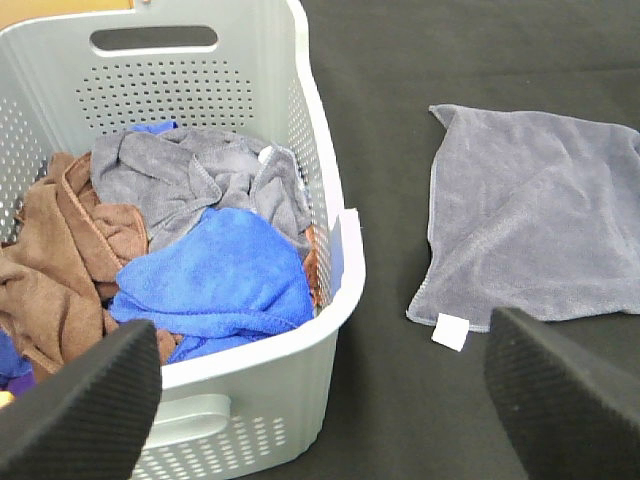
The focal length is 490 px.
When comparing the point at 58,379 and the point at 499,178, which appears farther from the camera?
the point at 499,178

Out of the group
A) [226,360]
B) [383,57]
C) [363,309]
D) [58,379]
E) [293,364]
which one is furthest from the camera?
[383,57]

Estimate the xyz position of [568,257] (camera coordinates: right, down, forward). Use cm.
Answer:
(23.9, 3.8, 47.5)

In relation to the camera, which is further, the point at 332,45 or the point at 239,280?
the point at 332,45

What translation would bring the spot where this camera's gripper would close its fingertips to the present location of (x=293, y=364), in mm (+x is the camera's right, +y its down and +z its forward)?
(-11, 35, 103)

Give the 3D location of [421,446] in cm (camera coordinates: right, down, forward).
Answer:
(7.4, 16.4, 35.7)

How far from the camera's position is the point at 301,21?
398 mm

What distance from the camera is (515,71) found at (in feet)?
2.314

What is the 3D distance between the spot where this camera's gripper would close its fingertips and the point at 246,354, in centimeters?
8.5

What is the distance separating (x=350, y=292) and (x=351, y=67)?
1.768 feet

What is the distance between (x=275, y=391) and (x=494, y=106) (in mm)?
528

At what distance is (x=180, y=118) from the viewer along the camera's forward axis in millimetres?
524

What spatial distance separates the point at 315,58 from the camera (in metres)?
0.710

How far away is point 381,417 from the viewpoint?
1.211ft

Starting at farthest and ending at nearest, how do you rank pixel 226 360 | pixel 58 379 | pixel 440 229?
1. pixel 440 229
2. pixel 226 360
3. pixel 58 379

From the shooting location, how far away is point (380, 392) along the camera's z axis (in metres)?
0.382

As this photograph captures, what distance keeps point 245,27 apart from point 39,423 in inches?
17.26

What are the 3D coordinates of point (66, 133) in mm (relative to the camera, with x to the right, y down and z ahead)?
(-252, -85, 499)

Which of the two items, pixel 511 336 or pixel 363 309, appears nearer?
pixel 511 336

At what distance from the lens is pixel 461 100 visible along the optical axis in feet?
2.140

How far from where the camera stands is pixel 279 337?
0.665 feet

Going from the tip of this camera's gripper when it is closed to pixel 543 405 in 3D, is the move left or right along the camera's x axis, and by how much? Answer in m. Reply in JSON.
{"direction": "right", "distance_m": 0.043}

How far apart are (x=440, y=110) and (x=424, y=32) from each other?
21.1 centimetres

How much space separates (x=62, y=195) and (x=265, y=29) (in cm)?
22.8

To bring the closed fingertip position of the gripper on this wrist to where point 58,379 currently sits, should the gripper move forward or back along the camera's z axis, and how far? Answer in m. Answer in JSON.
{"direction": "back", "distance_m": 0.032}

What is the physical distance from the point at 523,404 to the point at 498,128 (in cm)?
55.7

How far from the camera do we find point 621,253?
479 mm
